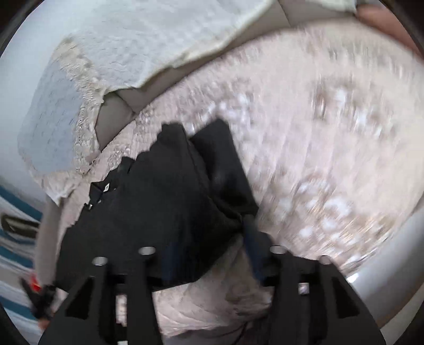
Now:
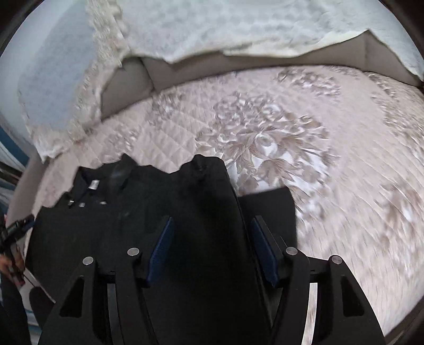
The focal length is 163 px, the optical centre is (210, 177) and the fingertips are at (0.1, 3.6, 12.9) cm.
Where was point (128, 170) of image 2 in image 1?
[128, 163]
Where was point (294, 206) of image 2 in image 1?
[232, 134]
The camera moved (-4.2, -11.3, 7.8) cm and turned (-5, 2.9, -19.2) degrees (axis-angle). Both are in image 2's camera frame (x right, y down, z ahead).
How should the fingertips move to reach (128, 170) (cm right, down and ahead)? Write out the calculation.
Same point in image 1: (128, 163)
Lens distortion: too large to triangulate
Depth by eye ≈ 24.5 cm
Right of the camera ≈ -13.6 cm
Down from the camera ≈ -1.2 cm
From the fingertips = (right, down, depth) − fingertips = (-13.6, -1.2, 24.5) − (0.1, 3.6, 12.9) = (-13.7, -4.8, 11.6) cm
Would the fingertips close on that exact spot? no
